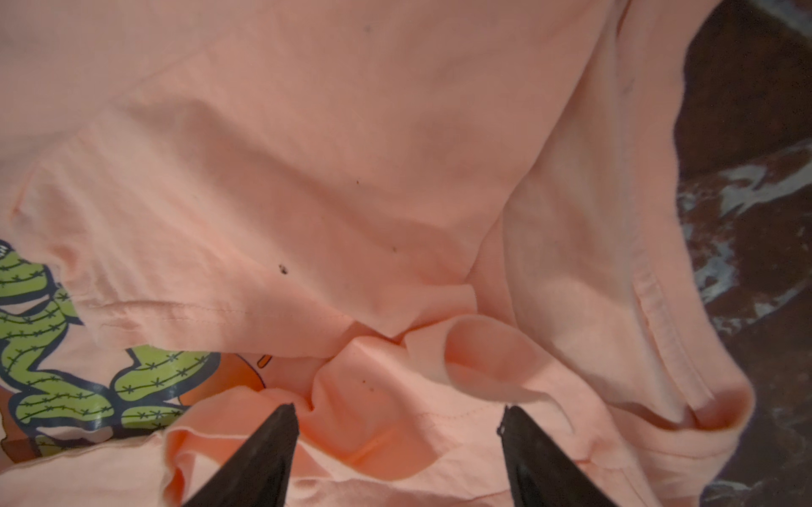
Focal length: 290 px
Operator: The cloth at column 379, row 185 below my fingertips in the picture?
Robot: No.
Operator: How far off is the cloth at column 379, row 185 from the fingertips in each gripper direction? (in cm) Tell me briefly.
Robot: The move is 0.5 cm to the left, 5.9 cm up and 5.4 cm forward.
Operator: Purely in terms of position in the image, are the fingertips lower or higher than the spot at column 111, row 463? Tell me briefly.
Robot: The fingertips are higher in the image.
